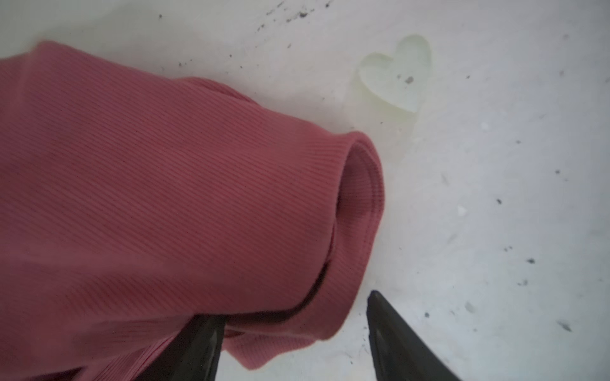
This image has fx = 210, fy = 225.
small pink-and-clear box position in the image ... not in frame
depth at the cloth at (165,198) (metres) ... 0.07
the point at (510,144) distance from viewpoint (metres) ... 0.10
